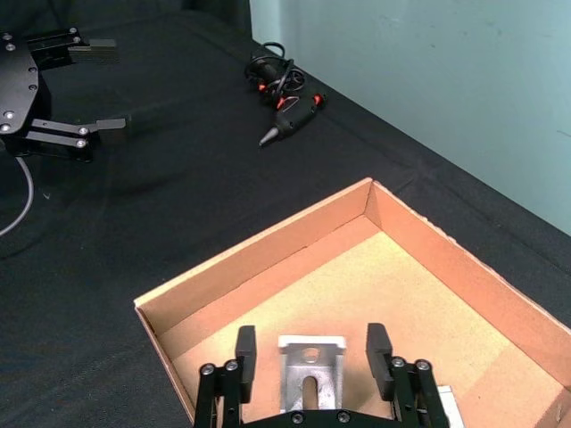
[request] How far does pixel x=20, y=138 lie from the point of view of this shot, in centimeters? Digits only.
[reply] 22.3
[request] If I drew a straight line from pixel x=521, y=374 to pixel x=388, y=174, how long would it be, in centimeters? Digits only.
[reply] 20.2
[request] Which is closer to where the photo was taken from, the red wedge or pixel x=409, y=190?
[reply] not in the image
